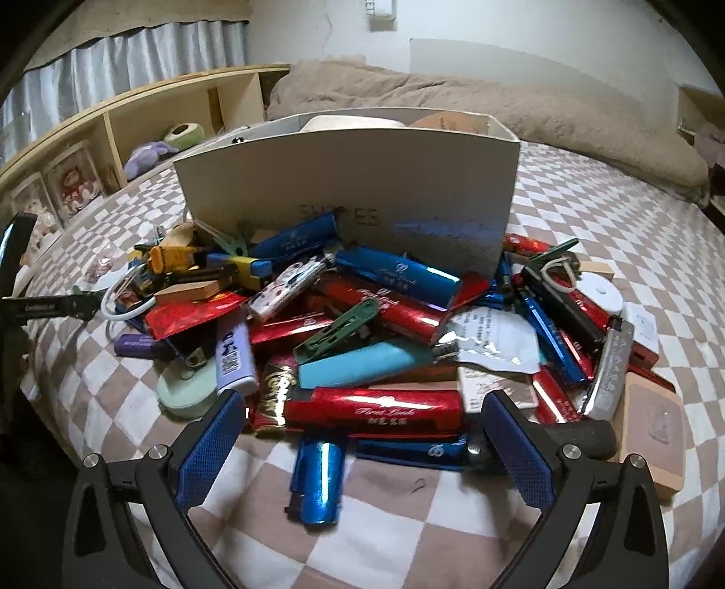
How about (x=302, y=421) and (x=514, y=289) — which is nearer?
(x=302, y=421)

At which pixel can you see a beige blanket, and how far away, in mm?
(498, 108), 686 mm

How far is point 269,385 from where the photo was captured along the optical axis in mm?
139

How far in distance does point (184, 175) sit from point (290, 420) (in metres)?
0.254

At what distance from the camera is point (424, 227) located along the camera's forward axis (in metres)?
0.182

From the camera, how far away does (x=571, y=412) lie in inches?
4.43

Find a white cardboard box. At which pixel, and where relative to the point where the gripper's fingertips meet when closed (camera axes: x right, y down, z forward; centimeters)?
[344, 181], offset (-1.6, -12.6, 4.7)

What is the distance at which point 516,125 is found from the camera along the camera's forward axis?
67.9 centimetres

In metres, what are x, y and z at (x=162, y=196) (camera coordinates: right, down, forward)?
(-0.425, -0.241, 0.438)

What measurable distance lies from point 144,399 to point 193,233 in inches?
7.39

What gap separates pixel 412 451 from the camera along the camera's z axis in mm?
113

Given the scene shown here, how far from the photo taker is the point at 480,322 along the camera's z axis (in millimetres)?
157

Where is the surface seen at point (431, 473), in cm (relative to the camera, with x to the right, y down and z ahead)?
(2.9, 7.2, 10.8)

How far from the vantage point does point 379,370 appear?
5.25 inches

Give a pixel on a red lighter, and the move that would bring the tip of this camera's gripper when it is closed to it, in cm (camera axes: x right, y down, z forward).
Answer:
[375, 410], offset (0.3, 0.6, -1.3)

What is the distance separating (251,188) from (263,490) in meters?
0.214

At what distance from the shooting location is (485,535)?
82mm

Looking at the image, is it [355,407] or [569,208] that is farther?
[569,208]

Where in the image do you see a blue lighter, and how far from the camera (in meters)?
(316, 480), 0.102 meters

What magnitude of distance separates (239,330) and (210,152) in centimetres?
16.4

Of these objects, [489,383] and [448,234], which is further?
[448,234]
